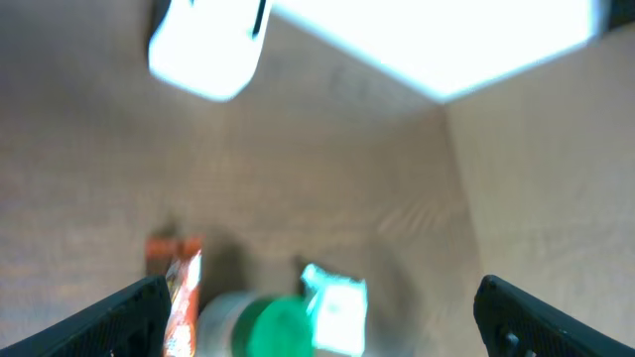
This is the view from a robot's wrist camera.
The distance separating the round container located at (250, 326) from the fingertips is 15.4 cm.
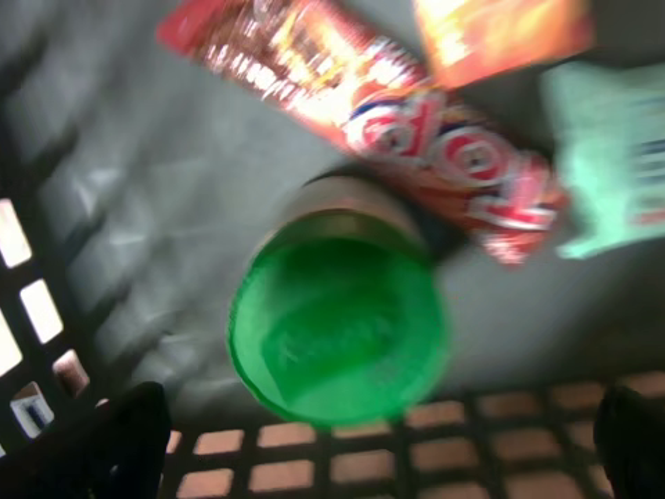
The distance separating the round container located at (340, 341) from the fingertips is 3.2 cm.
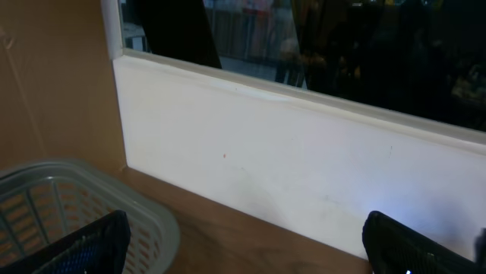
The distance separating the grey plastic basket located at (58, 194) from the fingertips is 44.7 cm.
